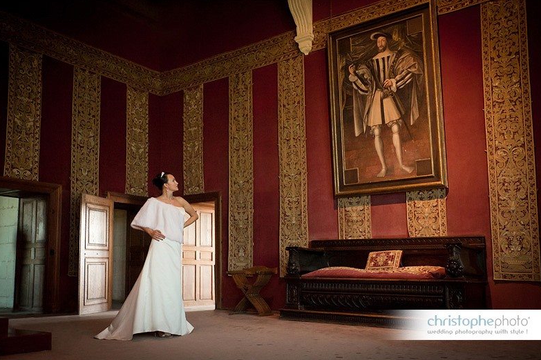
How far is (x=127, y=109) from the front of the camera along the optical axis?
9278 millimetres

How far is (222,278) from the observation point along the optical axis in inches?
329

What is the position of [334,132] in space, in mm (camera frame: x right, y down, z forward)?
(881, -656, 7344)

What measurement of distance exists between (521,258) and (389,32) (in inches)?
130

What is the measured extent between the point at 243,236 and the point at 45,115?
3574 millimetres

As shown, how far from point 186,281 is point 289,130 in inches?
133

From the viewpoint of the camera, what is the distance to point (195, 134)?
356 inches

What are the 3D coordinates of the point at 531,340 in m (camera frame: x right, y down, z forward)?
(2.31, 1.42, 4.67)

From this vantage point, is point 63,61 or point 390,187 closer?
point 390,187

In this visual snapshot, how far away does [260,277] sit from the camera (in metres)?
7.37

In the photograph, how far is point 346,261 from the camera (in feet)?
23.3

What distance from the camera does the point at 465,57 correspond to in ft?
21.1

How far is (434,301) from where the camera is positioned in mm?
5460

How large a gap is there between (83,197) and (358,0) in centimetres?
494

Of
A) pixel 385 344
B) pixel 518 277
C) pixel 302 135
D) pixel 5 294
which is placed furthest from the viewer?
pixel 5 294

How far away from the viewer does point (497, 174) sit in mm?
6047

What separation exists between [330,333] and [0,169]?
5220 millimetres

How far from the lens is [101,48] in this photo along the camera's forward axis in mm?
9069

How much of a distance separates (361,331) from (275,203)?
2990 millimetres

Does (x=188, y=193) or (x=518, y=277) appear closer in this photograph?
(x=518, y=277)

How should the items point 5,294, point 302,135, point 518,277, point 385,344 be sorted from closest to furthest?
1. point 385,344
2. point 518,277
3. point 302,135
4. point 5,294

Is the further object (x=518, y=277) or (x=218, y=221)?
(x=218, y=221)

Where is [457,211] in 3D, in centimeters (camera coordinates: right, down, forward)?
(222, 37, 630)
